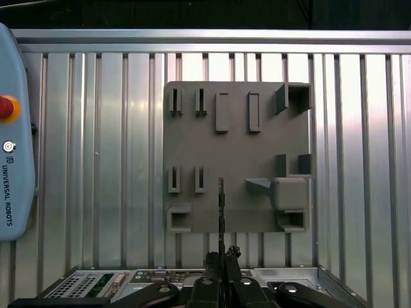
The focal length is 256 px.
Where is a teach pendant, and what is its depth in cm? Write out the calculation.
Pixel: (13, 127)
Endpoints: (17, 48), (17, 238)
Size in the image = 238 − 48 = 190 px
True size ≈ 25.2 cm
Depth = focal length × true size / size in the image = 256 × 25.2 / 190 = 34.0 cm
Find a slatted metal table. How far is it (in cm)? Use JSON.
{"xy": [96, 160], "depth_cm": 36.5}
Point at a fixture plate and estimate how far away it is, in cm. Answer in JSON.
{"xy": [237, 160], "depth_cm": 36.3}
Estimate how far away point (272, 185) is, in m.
0.231
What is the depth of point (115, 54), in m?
0.373
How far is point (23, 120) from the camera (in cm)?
33.0
